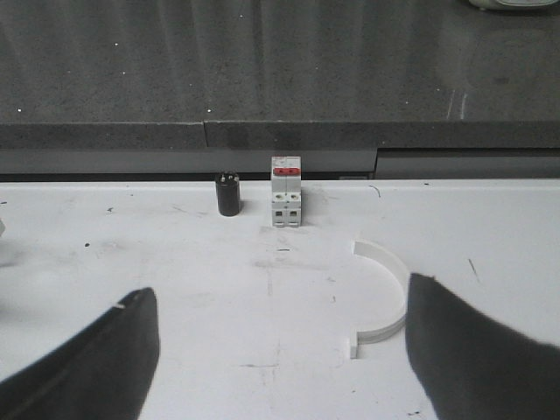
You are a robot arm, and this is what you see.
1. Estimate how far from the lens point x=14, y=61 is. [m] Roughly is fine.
About 0.70 m.
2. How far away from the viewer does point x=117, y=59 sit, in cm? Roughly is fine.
About 70 cm.
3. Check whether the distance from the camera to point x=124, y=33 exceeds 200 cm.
No.
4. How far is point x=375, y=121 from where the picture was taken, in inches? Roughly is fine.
About 21 in.
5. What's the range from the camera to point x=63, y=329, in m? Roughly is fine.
About 0.43 m.
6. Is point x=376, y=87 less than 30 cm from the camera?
No.
